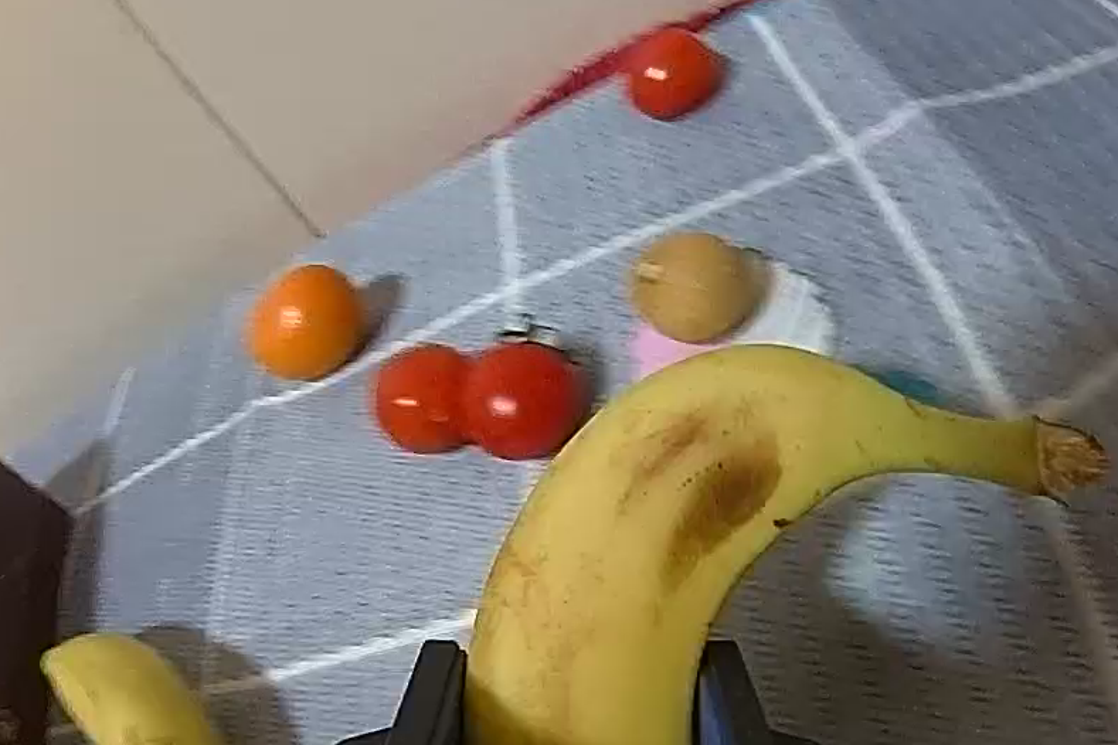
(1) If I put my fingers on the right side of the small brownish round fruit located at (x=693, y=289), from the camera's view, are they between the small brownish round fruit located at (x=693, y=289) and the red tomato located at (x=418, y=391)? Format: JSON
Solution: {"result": "no"}
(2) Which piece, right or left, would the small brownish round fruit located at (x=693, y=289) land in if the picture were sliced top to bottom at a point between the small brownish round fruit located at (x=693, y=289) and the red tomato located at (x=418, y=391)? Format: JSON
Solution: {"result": "right"}
